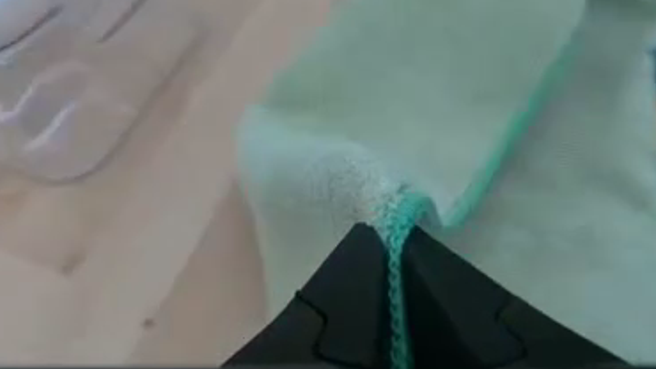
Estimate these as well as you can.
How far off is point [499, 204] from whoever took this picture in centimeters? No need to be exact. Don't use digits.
thirty centimetres

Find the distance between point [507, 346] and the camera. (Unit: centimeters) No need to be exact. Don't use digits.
six centimetres

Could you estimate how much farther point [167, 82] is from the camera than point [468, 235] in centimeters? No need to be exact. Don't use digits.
five centimetres

